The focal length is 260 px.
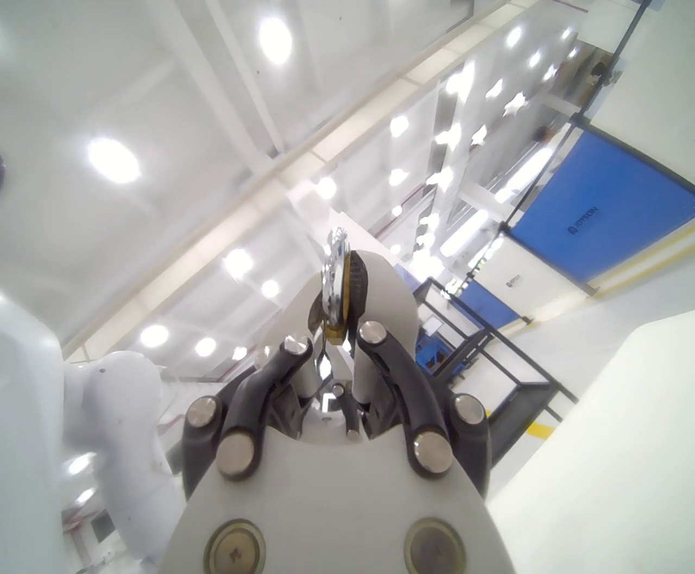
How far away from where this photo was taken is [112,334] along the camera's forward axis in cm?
302.0

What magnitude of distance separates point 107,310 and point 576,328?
512.0 cm

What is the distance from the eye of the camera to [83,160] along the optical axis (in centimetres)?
209.5

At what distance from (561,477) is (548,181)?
252.0cm

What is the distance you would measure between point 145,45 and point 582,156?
344.2cm

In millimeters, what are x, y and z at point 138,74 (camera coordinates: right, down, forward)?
(-1680, -1629, 1967)

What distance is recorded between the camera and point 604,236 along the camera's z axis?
2.086 m

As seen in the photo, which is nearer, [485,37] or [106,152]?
[106,152]

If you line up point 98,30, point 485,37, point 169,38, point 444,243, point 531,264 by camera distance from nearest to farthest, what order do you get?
point 98,30
point 169,38
point 531,264
point 485,37
point 444,243

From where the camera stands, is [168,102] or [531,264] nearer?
[168,102]

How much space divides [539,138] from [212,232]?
264.93 inches

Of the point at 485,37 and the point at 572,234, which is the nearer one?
the point at 572,234

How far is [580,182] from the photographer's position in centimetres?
194.1

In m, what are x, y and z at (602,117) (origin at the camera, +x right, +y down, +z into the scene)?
(1.662, -1.013, 1.535)

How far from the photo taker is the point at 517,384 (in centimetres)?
129.7

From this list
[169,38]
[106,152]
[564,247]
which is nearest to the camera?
[169,38]

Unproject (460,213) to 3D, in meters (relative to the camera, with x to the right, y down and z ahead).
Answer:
(2.579, -1.373, 5.751)

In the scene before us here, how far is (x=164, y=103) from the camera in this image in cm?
222.5

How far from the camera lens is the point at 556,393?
989 millimetres

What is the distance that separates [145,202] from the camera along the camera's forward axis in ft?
8.728

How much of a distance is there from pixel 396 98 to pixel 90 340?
4866 millimetres

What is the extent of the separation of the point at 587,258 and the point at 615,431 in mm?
2815

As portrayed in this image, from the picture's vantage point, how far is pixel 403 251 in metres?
5.982
